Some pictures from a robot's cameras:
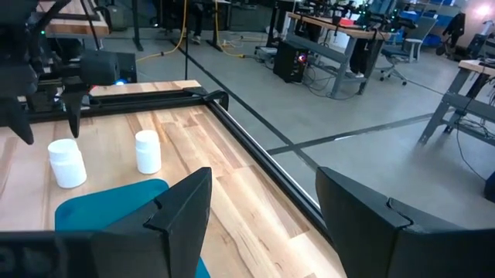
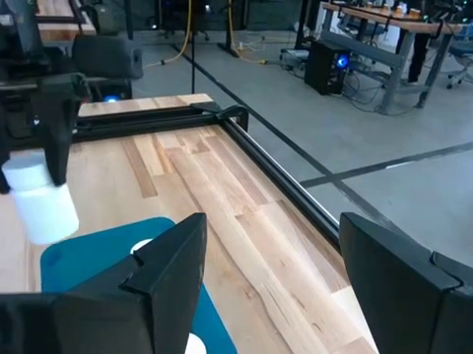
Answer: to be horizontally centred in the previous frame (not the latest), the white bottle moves right.
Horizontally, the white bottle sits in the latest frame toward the left.
